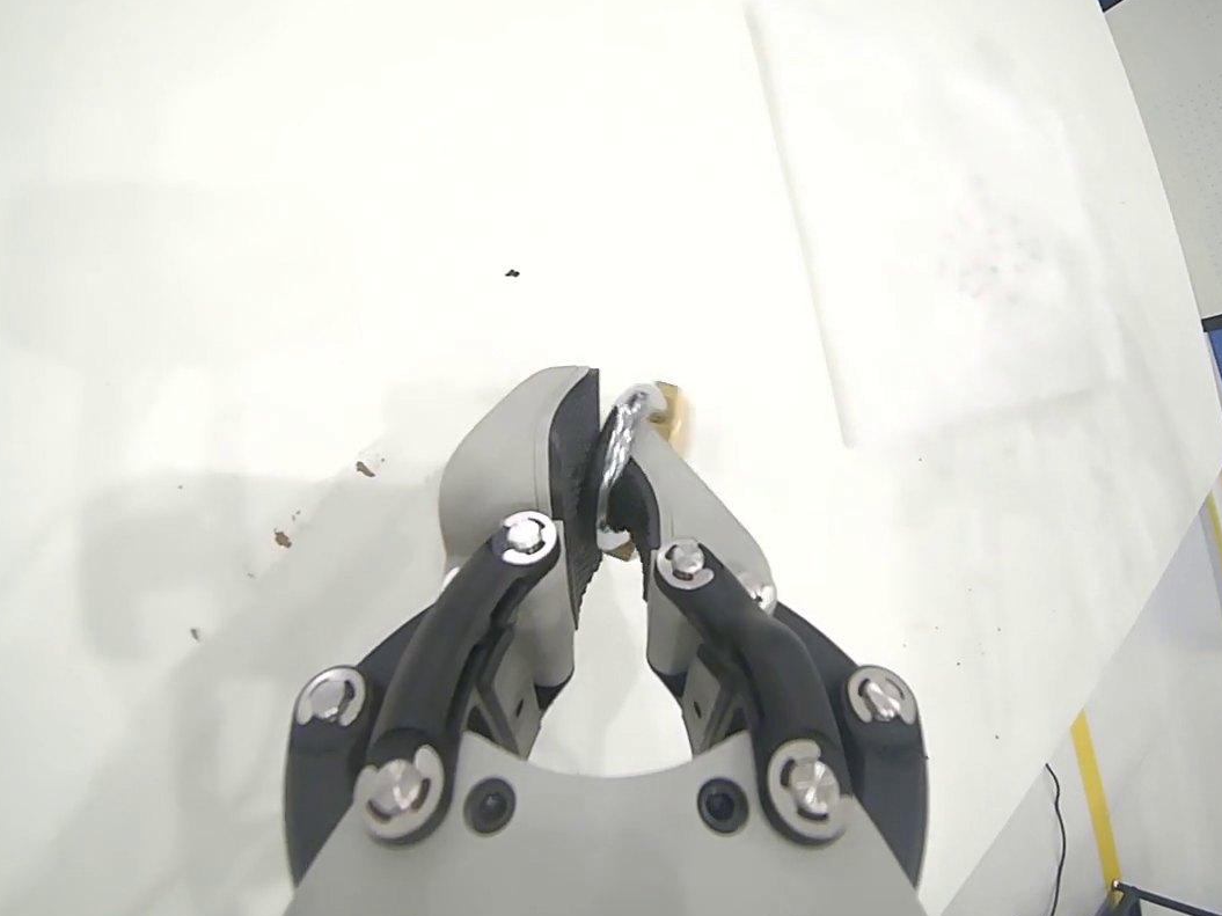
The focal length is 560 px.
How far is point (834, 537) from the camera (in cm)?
21.8
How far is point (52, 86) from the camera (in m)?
0.113
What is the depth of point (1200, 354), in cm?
50.8
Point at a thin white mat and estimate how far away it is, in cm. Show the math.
Location: (920, 215)
Endpoints: (901, 43), (986, 416)
Apparent size = √((986 - 901)² + (416 - 43)²) = 383 px
Physical size ≈ 20.5 cm
Distance from the camera = focal length × physical size / apparent size = 560 × 20.5 / 383 = 30.0 cm
